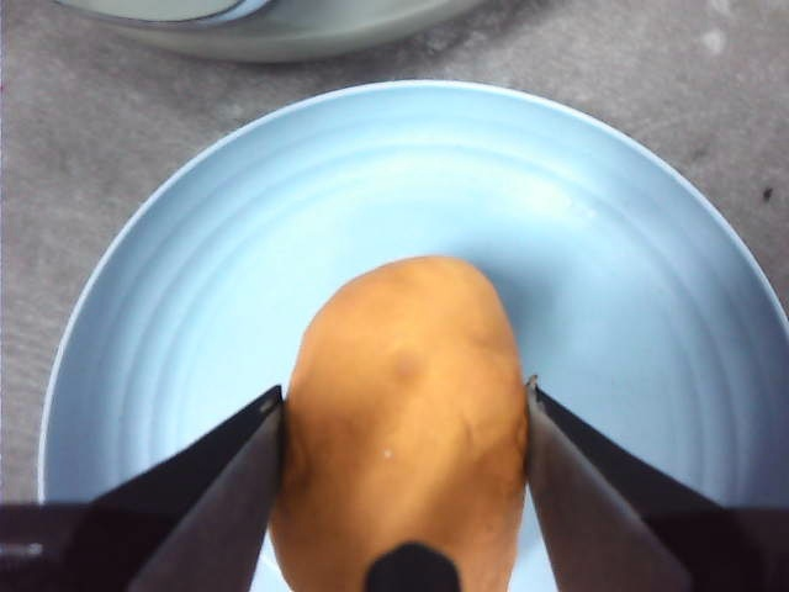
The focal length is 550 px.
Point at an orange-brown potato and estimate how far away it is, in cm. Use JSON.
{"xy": [407, 413], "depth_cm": 10.0}
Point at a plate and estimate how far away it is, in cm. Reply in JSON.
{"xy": [650, 323], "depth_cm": 16.5}
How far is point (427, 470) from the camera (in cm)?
9.5
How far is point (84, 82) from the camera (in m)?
0.199
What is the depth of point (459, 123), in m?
0.169
